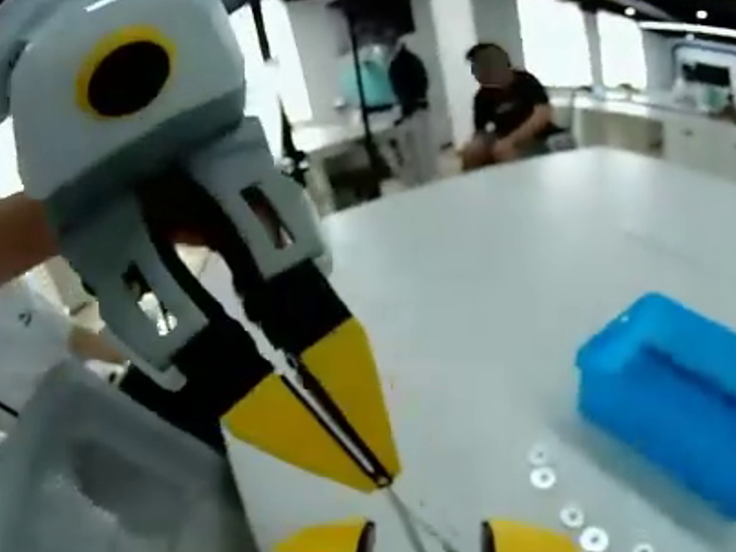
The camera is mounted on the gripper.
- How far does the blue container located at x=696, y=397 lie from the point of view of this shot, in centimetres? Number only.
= 20.9
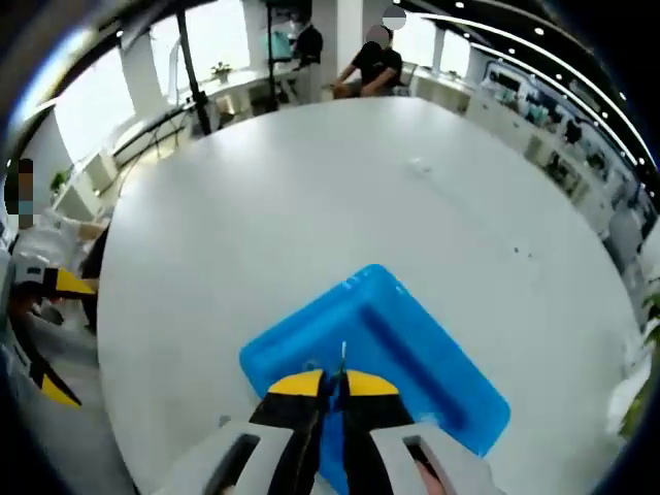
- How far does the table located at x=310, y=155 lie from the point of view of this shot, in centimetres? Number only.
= 35.7
